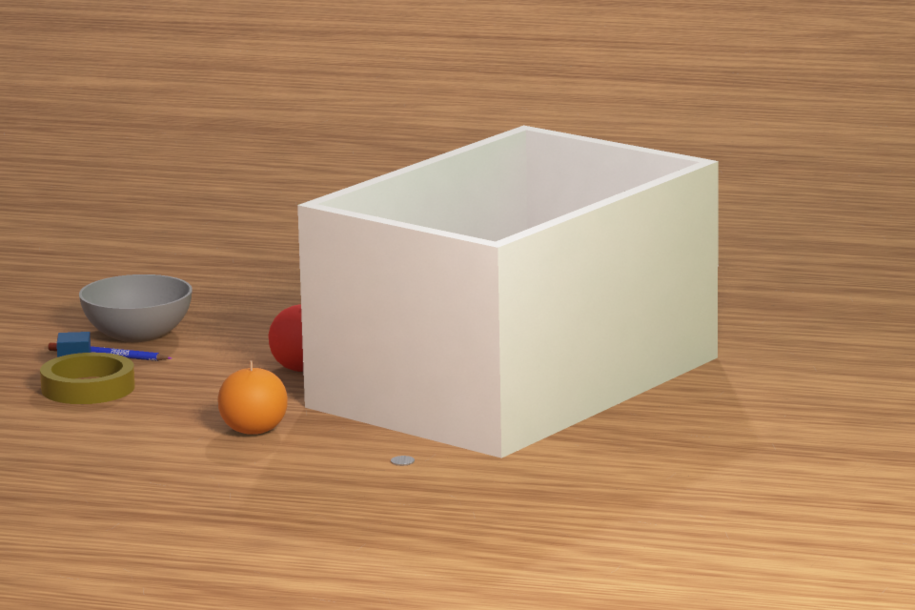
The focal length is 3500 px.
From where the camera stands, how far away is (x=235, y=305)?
398.4 cm

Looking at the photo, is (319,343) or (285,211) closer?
(319,343)

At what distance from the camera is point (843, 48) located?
200.25 inches

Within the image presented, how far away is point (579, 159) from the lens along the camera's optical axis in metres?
3.807

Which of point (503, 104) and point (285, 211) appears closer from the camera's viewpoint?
point (285, 211)

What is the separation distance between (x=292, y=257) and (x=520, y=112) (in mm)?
710

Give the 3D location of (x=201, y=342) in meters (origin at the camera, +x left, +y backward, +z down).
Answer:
(0.282, -3.860, 0.042)

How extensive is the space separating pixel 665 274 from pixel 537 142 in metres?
0.261

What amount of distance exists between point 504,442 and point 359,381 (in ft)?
0.610

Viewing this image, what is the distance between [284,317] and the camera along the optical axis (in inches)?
146.97

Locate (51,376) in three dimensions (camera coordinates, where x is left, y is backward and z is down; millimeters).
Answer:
(427, -3685, 76)

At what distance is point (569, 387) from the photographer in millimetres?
3565

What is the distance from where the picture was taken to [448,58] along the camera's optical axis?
5075mm

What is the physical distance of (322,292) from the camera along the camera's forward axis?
3.591m

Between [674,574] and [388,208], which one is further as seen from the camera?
[388,208]

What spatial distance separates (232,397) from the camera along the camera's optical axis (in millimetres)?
3543

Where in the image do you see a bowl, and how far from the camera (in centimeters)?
[135,305], 393.1 centimeters

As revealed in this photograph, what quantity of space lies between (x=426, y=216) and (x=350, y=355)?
0.716ft
